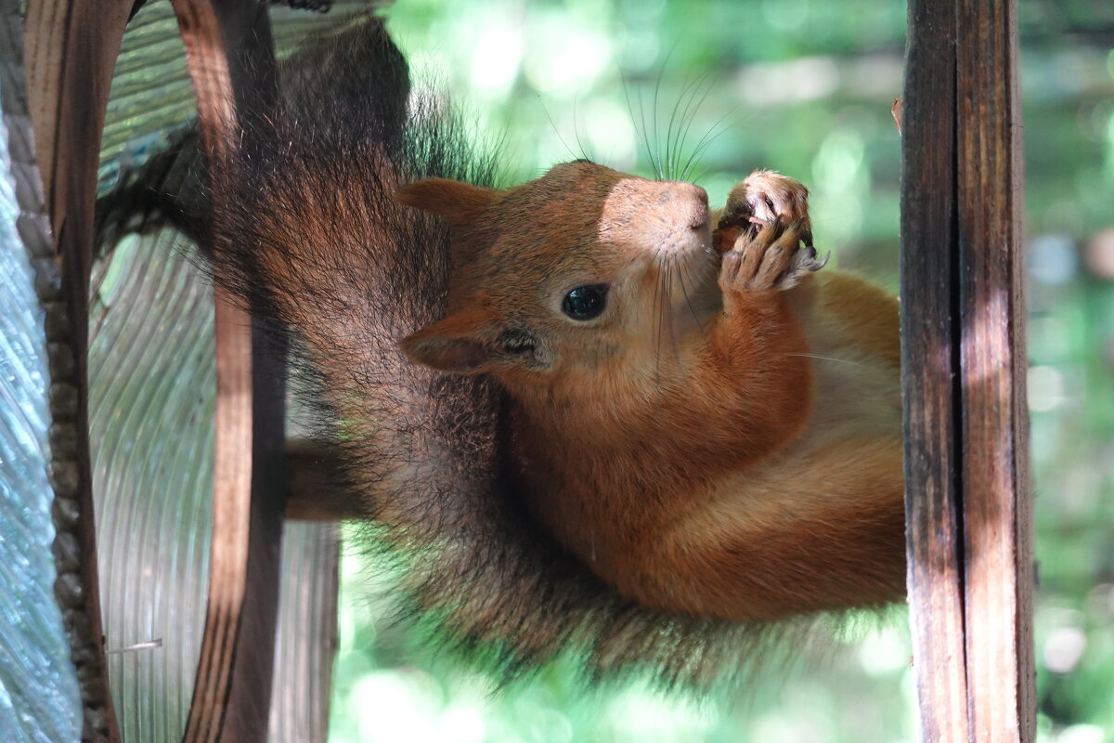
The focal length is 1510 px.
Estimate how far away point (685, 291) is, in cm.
29.0
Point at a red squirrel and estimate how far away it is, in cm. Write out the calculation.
Pixel: (566, 380)
Opposite edges: (187, 140), (900, 597)
Apparent size = √((900 − 187)² + (597 − 140)²) = 847 px
Real size ≈ 16.5 cm
Distance = focal length × real size / apparent size = 1510 × 16.5 / 847 = 29.4 cm
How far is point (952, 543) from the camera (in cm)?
21.7
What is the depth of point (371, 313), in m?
0.290
